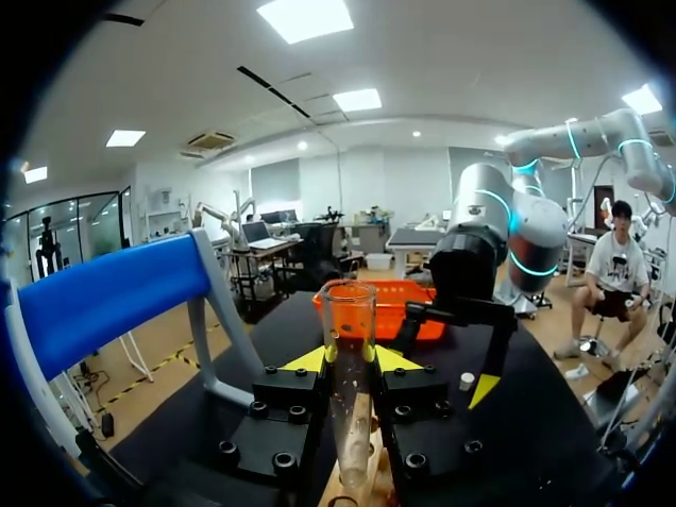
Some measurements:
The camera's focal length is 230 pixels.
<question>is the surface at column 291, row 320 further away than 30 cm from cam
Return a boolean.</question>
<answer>true</answer>
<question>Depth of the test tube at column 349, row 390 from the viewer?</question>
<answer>10.1 cm</answer>
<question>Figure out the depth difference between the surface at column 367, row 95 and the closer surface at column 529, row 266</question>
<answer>214.5 cm</answer>
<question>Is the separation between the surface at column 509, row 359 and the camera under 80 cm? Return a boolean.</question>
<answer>true</answer>
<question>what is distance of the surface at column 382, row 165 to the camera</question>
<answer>482.4 cm</answer>
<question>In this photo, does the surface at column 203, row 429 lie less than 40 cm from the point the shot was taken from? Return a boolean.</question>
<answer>true</answer>
